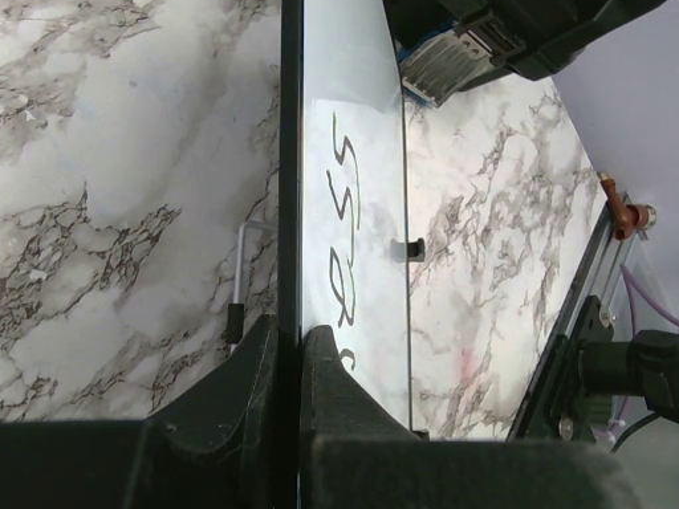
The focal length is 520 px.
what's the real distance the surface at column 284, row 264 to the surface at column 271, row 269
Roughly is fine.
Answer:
0.23 m
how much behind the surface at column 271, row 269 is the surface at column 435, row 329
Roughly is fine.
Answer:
0.11 m
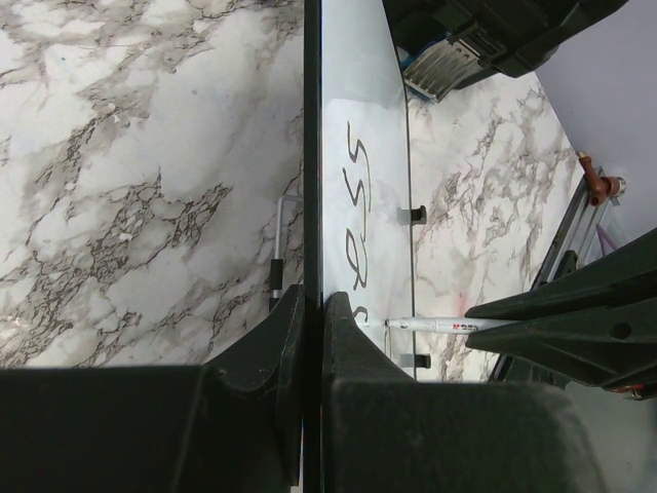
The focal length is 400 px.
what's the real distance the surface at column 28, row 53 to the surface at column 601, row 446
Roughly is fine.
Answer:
0.86 m
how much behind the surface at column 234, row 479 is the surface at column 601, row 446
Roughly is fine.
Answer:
0.59 m
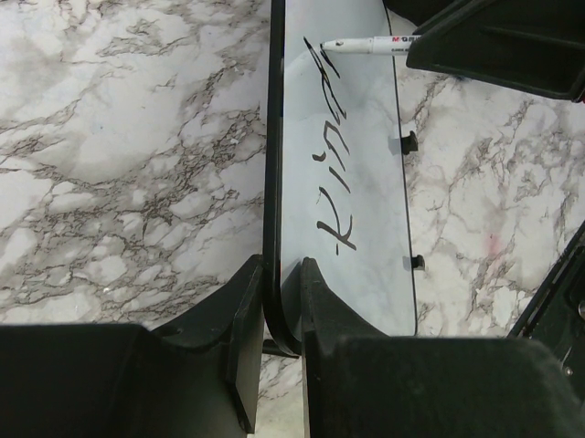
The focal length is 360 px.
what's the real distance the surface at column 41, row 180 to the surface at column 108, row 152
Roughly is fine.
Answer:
0.06 m
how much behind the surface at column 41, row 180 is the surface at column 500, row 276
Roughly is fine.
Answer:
0.18 m
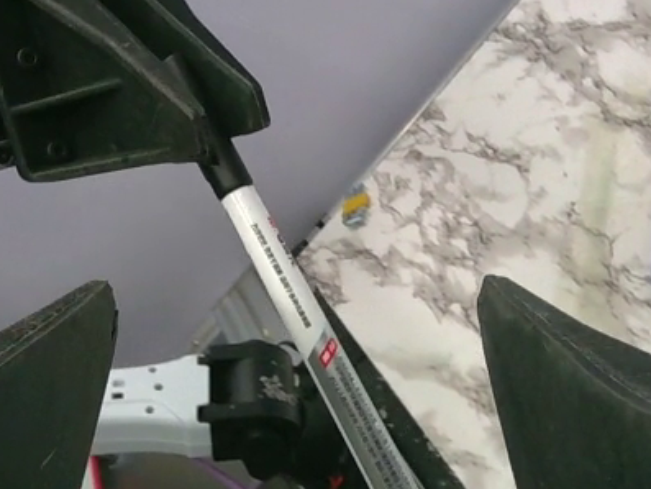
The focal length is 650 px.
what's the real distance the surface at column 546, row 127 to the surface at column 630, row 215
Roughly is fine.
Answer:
0.14 m
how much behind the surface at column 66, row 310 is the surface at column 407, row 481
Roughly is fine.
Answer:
0.04 m
